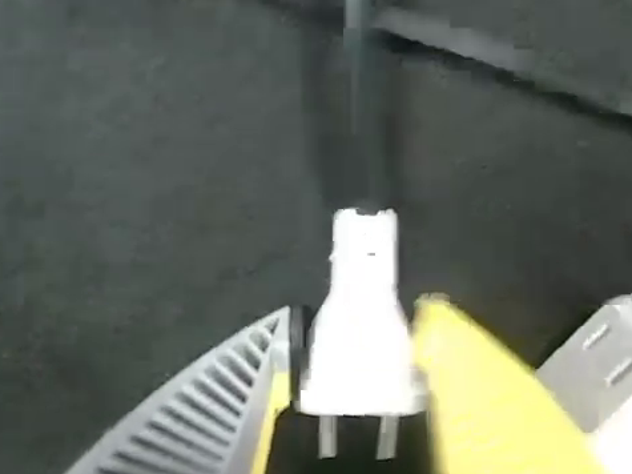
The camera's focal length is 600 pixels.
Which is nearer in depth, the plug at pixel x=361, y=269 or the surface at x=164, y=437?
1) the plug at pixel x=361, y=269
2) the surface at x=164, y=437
2
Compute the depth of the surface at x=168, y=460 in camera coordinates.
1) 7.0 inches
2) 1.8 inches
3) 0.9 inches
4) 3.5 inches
4
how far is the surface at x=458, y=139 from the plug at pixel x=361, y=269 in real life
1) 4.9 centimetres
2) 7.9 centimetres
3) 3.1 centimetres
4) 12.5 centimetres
3
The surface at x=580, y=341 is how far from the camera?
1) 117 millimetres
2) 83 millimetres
1
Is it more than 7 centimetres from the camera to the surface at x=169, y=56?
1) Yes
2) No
1
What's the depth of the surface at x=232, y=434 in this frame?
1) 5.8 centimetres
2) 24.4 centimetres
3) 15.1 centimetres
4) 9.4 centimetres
4
